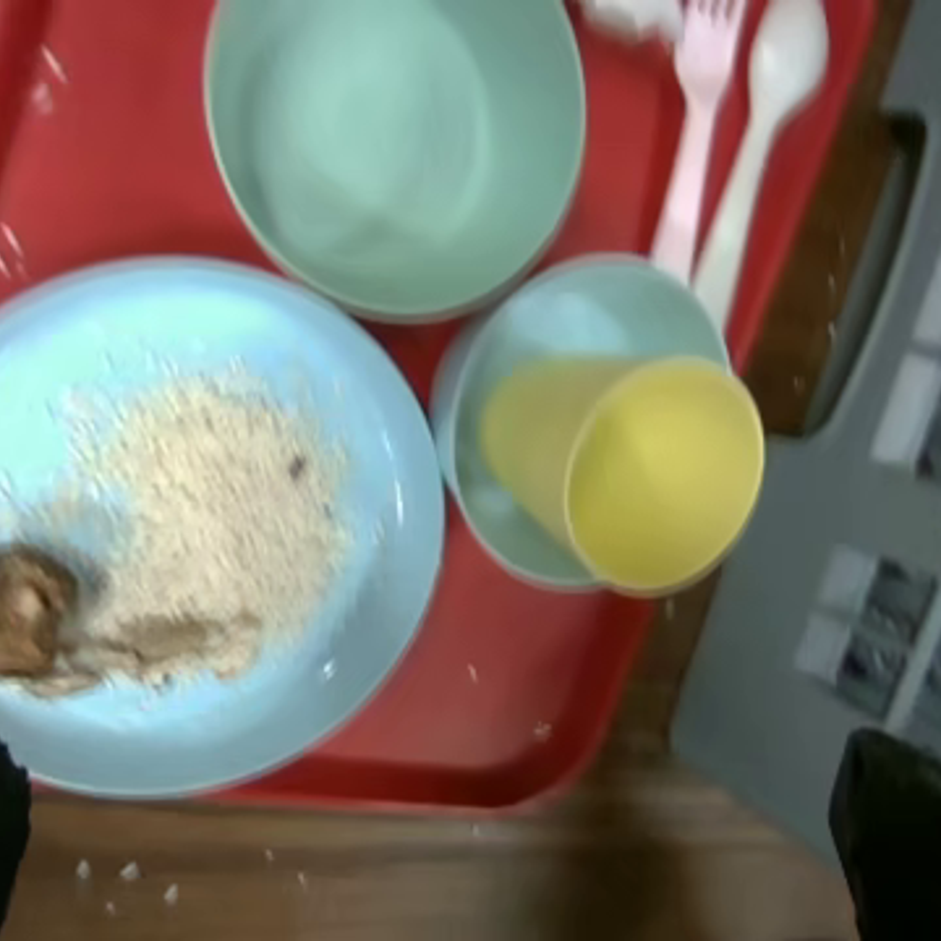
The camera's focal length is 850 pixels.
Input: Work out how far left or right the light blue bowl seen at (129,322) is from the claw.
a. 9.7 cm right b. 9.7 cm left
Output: b. 9.7 cm left
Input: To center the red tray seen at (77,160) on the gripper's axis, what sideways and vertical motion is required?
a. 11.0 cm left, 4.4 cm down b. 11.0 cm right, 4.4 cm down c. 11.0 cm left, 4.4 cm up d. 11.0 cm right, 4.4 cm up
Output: c. 11.0 cm left, 4.4 cm up
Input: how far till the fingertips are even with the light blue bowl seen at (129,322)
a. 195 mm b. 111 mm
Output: a. 195 mm
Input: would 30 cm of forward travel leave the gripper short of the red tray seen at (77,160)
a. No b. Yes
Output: a. No
